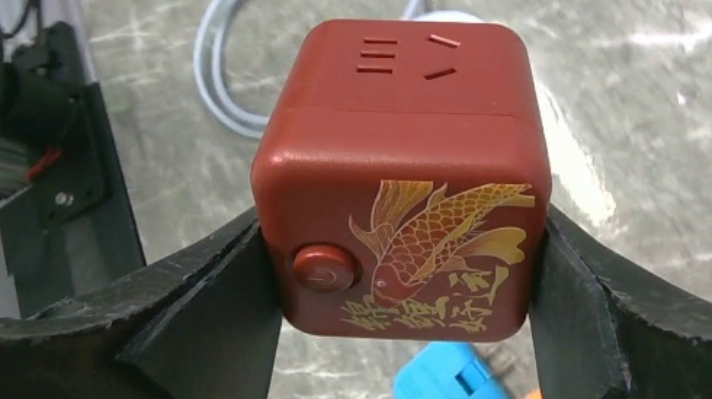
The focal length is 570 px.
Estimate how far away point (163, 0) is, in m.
0.534
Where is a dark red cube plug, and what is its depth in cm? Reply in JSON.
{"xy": [404, 173], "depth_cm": 10.2}
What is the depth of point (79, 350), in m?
0.059
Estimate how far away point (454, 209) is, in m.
0.106
